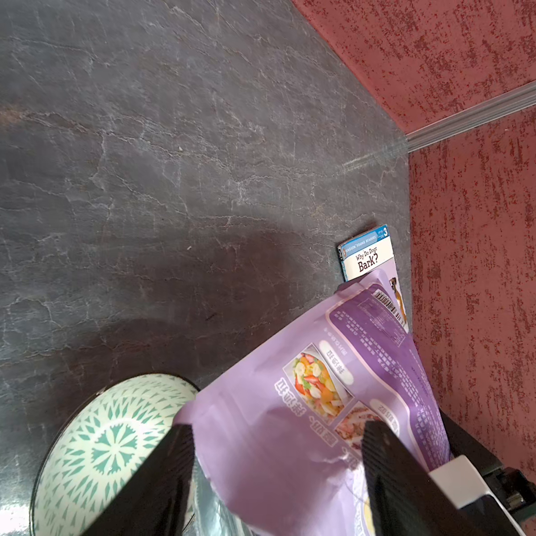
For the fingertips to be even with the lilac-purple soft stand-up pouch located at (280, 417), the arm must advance 5 centimeters.
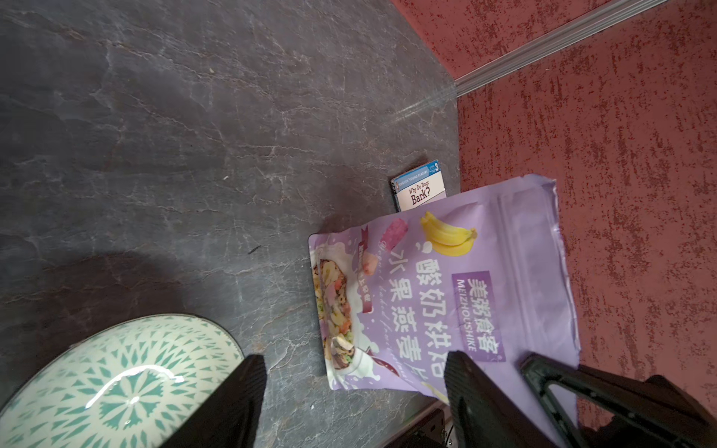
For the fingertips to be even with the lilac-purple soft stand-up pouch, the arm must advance 9 centimeters.
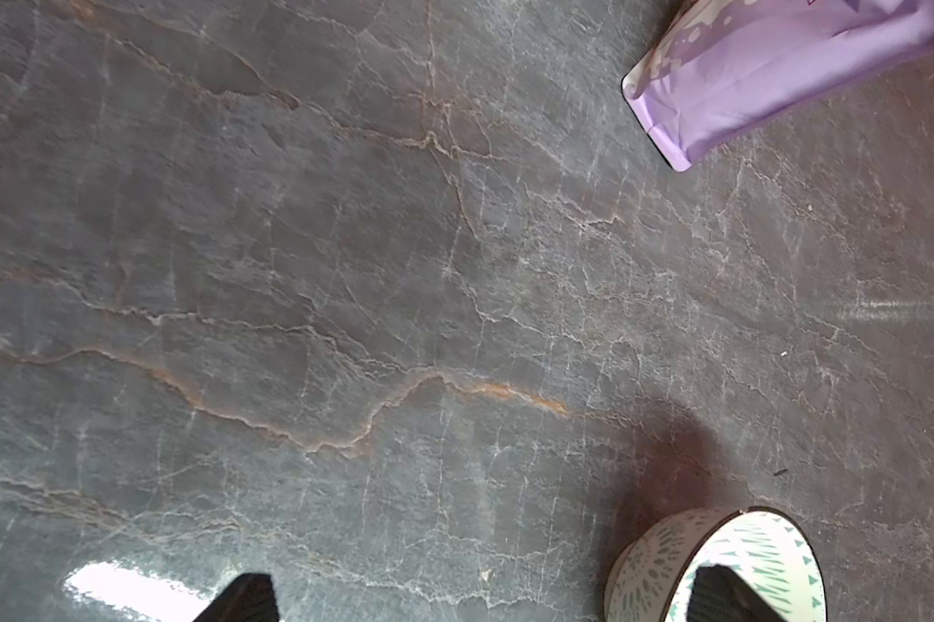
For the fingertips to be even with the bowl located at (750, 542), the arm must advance 12 centimeters.
